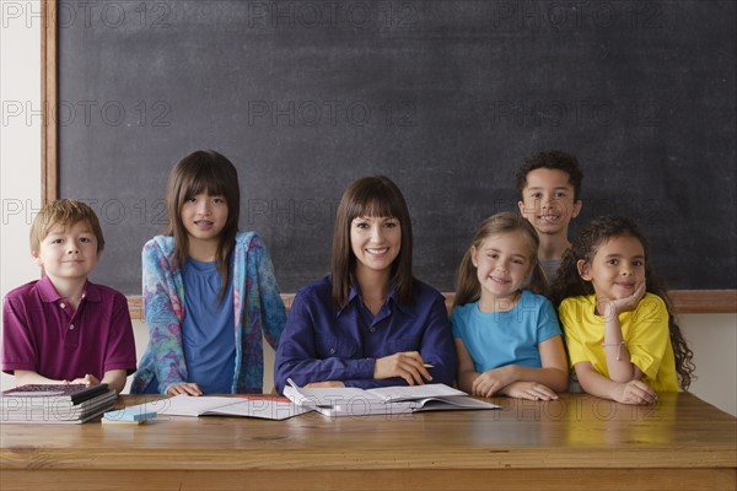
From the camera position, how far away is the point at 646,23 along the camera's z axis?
3107mm

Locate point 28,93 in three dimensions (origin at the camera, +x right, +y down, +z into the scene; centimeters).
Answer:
(-124, -55, 308)

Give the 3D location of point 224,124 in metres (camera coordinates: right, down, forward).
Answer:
(-0.52, -0.44, 3.08)

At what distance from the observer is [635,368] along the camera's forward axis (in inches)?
88.0

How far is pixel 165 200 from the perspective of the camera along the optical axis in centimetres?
310

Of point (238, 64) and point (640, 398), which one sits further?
point (238, 64)

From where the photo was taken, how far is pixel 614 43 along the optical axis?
10.2 feet

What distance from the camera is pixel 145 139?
10.1 feet

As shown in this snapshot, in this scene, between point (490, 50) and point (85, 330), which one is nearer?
point (85, 330)

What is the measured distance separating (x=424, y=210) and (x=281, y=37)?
2.68 feet

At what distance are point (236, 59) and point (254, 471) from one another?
1.91 metres

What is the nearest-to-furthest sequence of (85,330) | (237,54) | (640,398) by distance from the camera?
(640,398) → (85,330) → (237,54)

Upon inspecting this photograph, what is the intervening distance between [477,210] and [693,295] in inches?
33.0

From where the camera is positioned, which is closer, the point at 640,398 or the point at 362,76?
the point at 640,398

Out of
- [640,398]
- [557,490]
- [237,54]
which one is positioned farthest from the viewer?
[237,54]

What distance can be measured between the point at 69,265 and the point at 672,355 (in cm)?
171

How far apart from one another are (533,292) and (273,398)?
883 millimetres

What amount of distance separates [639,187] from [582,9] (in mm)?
682

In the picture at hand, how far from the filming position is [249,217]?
121 inches

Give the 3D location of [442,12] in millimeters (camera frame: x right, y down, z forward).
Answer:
(270, -847, 3082)

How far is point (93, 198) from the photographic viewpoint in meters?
3.07

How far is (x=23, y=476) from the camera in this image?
1.54 m

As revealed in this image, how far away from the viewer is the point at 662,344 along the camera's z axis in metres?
2.27
